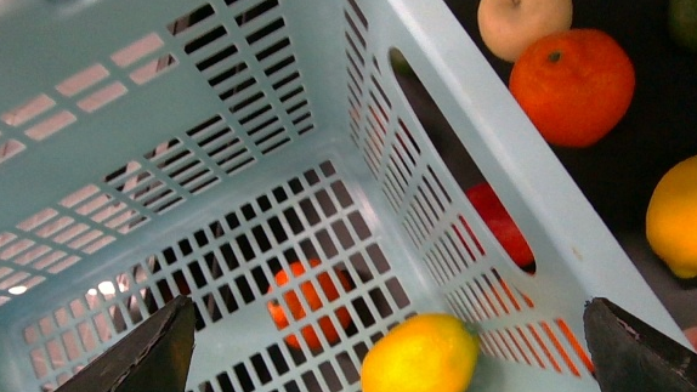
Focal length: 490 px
> Along the gripper's pointing direction, how far is the fingertip plane from the basket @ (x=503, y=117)? [millimeters] Roughly is fine.
About 76 mm along the axis.
> Would moving the gripper 200 mm in its pointing direction leave it still before the lemon?
No
> Horizontal alignment with the basket requires moving which way, left or right?
I'm going with right.
